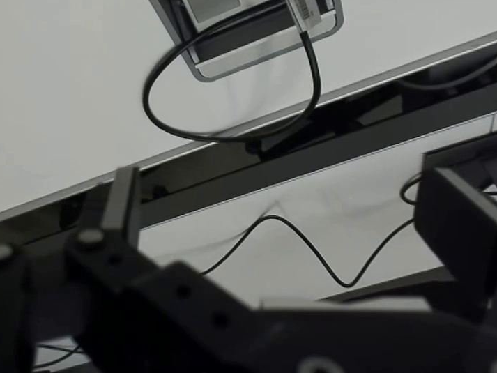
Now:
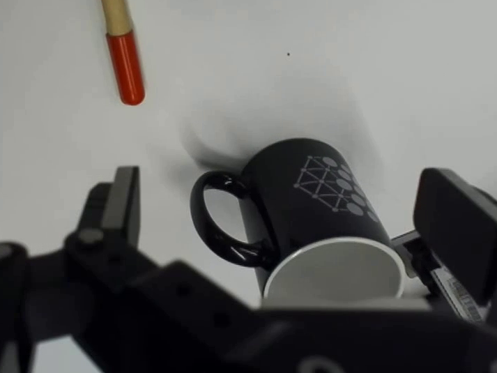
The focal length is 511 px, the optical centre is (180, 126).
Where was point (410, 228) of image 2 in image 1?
out of view
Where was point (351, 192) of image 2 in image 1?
out of view
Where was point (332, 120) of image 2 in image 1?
out of view
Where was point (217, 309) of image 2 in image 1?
on the gripper
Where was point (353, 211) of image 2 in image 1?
out of view
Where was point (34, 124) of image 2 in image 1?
out of view
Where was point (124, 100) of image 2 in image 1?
out of view
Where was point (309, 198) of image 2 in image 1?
out of view
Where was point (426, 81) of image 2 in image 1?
out of view
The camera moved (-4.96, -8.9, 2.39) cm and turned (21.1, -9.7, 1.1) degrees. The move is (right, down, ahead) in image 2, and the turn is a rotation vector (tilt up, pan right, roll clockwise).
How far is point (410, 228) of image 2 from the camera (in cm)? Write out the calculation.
In image 1: out of view, so can't triangulate
Estimated depth ≈ 41.0 cm
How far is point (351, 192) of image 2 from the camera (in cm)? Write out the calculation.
In image 1: out of view, so can't triangulate
Estimated depth ≈ 31.0 cm
